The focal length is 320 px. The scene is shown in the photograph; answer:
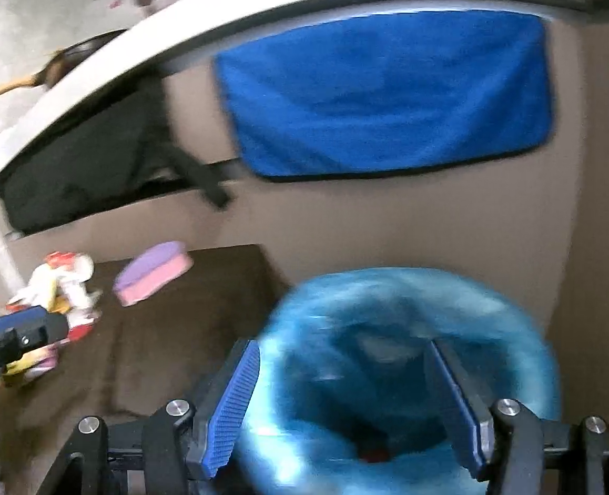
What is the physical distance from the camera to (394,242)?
1.247 ft

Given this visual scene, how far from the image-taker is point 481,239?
1.140ft

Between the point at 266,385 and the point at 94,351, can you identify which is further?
the point at 94,351

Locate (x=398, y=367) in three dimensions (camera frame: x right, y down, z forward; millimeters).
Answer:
(91, 119, 294)

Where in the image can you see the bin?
[395, 418]

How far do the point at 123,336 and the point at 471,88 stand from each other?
0.454m

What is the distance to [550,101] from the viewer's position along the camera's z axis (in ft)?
0.779

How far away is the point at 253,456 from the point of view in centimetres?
17.5

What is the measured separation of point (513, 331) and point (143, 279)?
407 millimetres

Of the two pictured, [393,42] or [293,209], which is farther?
[293,209]

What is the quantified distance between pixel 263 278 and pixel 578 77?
456 millimetres

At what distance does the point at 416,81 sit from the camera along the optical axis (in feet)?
0.892

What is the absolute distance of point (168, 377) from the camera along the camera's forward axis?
0.256 meters

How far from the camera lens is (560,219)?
30.3 cm

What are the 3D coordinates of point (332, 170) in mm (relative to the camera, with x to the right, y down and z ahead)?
(29, -82, 339)

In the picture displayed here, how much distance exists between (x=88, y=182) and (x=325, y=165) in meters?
0.392

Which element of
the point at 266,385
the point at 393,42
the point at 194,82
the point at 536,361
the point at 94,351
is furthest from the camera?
the point at 194,82

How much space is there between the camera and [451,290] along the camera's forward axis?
26.6 centimetres
